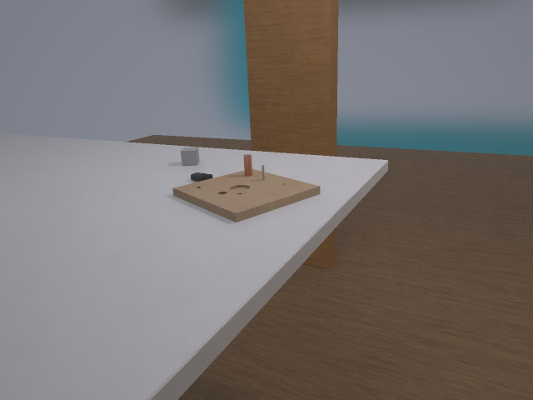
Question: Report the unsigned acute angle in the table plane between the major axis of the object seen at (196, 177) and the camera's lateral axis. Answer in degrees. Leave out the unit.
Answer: 28

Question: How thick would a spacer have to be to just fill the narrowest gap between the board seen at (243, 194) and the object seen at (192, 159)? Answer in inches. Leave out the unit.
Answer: 7.3

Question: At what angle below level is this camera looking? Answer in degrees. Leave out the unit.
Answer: 19

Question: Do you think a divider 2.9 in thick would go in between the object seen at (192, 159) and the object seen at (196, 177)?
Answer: yep

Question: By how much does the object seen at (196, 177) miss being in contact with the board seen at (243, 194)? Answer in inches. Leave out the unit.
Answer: 1.0

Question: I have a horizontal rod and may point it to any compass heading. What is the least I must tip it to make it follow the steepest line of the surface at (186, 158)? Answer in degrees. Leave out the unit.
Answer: 90

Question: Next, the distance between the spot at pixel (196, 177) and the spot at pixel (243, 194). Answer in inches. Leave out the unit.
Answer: 7.5

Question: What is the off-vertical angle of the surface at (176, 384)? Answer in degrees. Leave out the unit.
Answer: 0

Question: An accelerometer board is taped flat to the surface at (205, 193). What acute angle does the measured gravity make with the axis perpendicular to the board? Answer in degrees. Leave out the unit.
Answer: 0

